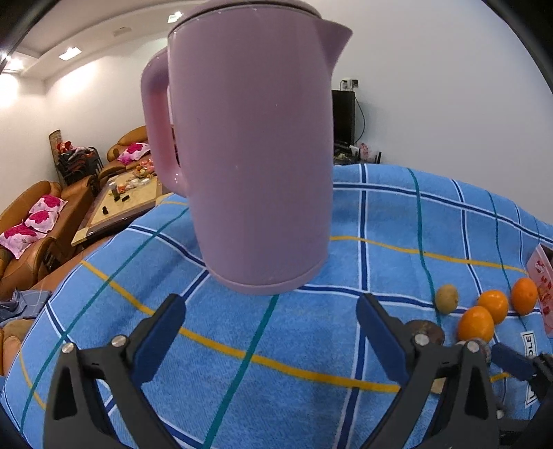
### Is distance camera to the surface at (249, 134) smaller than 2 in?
no

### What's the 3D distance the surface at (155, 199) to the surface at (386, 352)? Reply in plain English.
It's about 53.8 in.

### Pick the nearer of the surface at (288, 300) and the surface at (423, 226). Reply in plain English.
It looks like the surface at (288, 300) is nearer.

